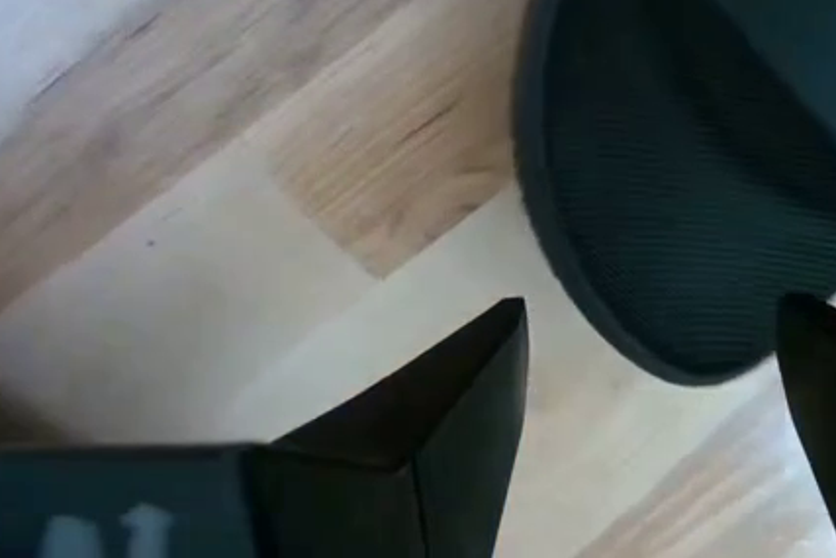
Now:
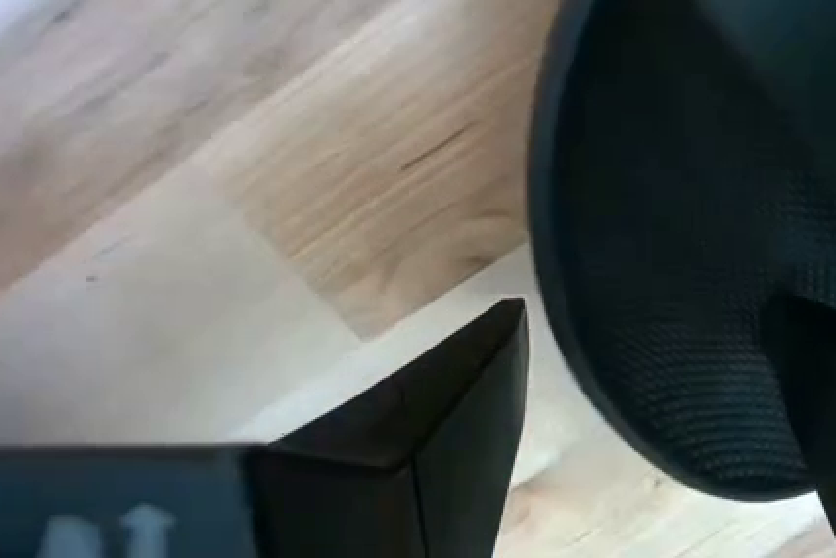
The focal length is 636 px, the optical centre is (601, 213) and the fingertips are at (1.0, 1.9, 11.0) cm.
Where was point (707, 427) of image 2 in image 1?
[675, 316]
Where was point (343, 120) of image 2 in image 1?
[361, 101]
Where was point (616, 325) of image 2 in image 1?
[600, 242]
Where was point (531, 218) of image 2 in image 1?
[515, 158]
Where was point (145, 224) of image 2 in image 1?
[200, 192]
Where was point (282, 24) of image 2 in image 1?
[317, 28]
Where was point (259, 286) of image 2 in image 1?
[290, 242]
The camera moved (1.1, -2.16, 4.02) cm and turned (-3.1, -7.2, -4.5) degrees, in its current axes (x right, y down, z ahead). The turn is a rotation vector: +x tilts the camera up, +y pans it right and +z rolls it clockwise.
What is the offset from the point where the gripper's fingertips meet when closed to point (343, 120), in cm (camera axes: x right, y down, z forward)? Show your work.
Match in image 1: (361, 101)
Lens distortion: small
Without the rotation = (361, 101) rotated by (3.1, 7.2, 4.5) degrees = (457, 55)
Shift in x = 457 - 343 = 114 px
Pixels from centre = 457 - 601 = -144 px
Depth = (focal length * move right - pixels from centre * move ahead) / shift = (636 * 1.1 - (-144) * 4.02) / 114 = (699.6 - (-578.88)) / 114 = 1278.48 / 114 = 11.2 cm
Right of the camera = (x - centre x) * depth / focal length = (343 - 601) * 11.2 / 636 = -4.5 cm
Down from the camera = (y - centre y) * depth / focal length = (120 - 213) * 11.2 / 636 = -1.6 cm
From the fingertips = (right, down, depth) - fingertips = (-4.5, -1.6, 11.2) - (1.0, 1.9, 11.0) = (-5.5, -3.5, 0.2) cm
If I closed now, would that point be between the fingertips? no
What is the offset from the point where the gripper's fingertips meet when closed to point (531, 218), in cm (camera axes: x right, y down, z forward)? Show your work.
Match in image 1: (515, 158)
Lens distortion: small
Without the rotation = (515, 158) rotated by (3.1, 7.2, 4.5) degrees = (601, 120)
Shift in y = 120 - 218 = -98 px
Pixels from centre = 120 - 213 = -93 px
Depth = (focal length * move down - pixels from centre * move ahead) / shift = (636 * (-2.16) - (-93) * 4.02) / (-98) = (-1373.76 - (-373.86)) / (-98) = -999.9 / (-98) = 10.2 cm
Right of the camera = (x - centre x) * depth / focal length = (531 - 601) * 10.2 / 636 = -1.1 cm
Down from the camera = (y - centre y) * depth / focal length = (218 - 213) * 10.2 / 636 = 0.1 cm
From the fingertips = (right, down, depth) - fingertips = (-1.1, 0.1, 10.2) - (1.0, 1.9, 11.0) = (-2.1, -1.8, -0.8) cm
If I closed now, would that point be between the fingertips? no
